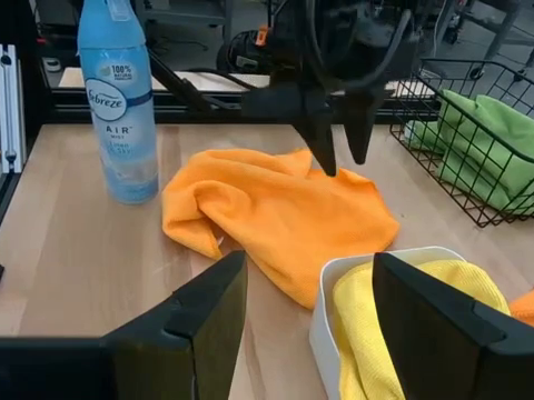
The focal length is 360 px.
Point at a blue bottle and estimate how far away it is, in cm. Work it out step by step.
Location: (112, 39)
Opposite edges: (90, 105), (151, 95)
Span in pixels = √((151 − 90)² + (105 − 95)²) = 62 px
True span ≈ 5.5 cm
Distance = focal length × true span ÷ span in pixels = 360 × 5.5 ÷ 62 = 31.9 cm
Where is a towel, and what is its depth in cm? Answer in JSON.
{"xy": [481, 166], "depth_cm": 50.2}
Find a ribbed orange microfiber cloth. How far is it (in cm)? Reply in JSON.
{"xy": [305, 218], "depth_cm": 40.7}
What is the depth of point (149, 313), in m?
0.066
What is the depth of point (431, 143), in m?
0.575
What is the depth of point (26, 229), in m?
0.362
